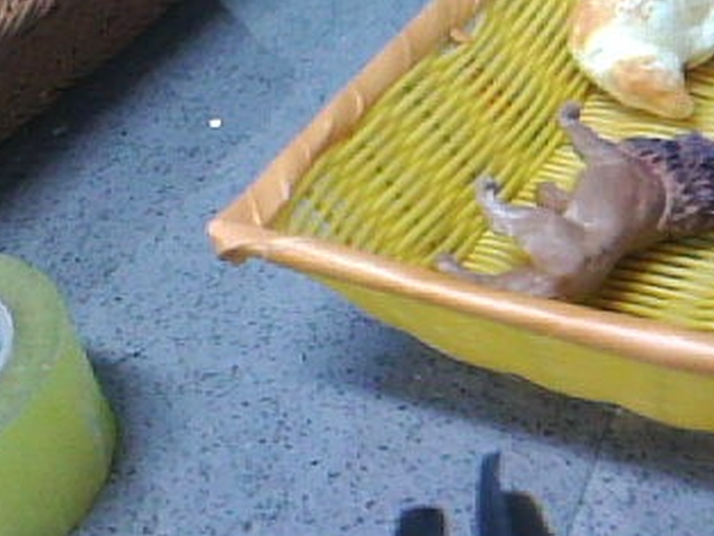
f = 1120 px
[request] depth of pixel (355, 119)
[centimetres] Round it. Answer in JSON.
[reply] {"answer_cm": 37}
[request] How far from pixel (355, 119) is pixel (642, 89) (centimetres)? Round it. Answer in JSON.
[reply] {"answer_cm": 12}
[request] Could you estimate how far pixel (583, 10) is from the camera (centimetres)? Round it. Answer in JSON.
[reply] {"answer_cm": 43}
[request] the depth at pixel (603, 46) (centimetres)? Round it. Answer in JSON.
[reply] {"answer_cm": 42}
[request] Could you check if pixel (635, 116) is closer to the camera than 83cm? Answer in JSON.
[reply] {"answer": true}
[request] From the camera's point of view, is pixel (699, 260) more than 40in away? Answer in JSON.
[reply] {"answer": false}
